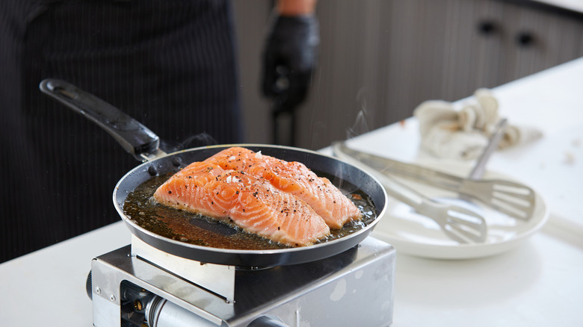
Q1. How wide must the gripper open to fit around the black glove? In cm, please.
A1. 10.0 centimeters

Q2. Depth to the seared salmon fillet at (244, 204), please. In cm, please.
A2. 76.6 centimeters

